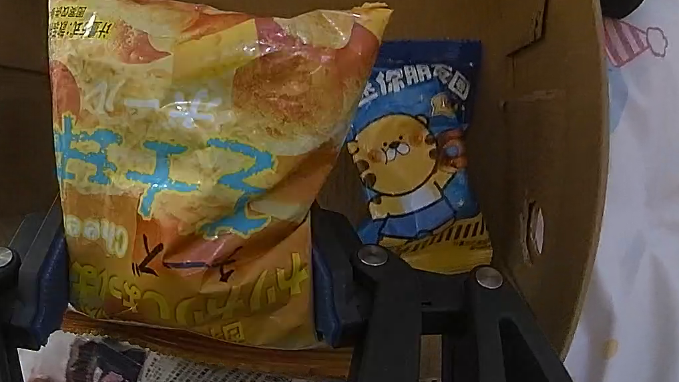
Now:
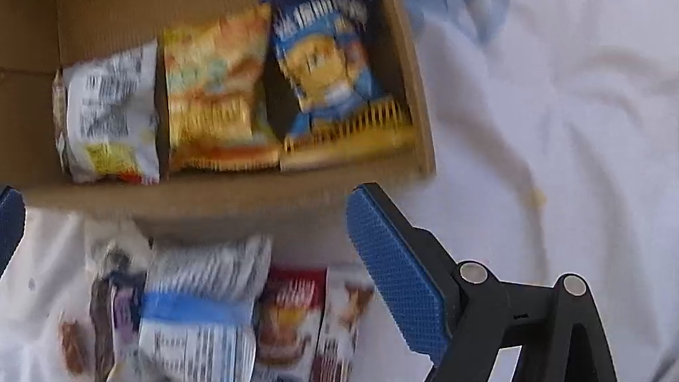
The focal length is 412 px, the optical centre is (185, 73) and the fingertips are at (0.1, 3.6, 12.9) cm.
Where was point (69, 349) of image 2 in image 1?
out of view
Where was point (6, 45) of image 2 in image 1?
out of view
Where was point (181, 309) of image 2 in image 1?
out of view
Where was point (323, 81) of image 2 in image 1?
[404, 182]
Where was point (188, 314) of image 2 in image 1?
out of view
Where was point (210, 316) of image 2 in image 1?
out of view
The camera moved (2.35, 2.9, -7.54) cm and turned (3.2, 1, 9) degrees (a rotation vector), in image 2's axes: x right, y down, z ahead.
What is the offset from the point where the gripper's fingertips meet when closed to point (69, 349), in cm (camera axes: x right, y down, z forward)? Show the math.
In image 1: out of view, so can't triangulate
Estimated depth ~ 24.0 cm
Right of the camera ~ -8.4 cm
Down from the camera ~ 19.9 cm
Offset = (right, down, depth) - fingertips = (-8.4, 19.9, 24.0) - (0.1, 3.6, 12.9) = (-8.5, 16.3, 11.1) cm
Would closing now pinch that exact spot? no
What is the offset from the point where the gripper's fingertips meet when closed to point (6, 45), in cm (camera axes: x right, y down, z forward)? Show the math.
In image 1: out of view, so can't triangulate
Estimated depth ~ 30.5 cm
Right of the camera ~ -14.2 cm
Down from the camera ~ -2.2 cm
Offset = (right, down, depth) - fingertips = (-14.2, -2.2, 30.5) - (0.1, 3.6, 12.9) = (-14.3, -5.8, 17.6) cm
Would closing now pinch that exact spot? no
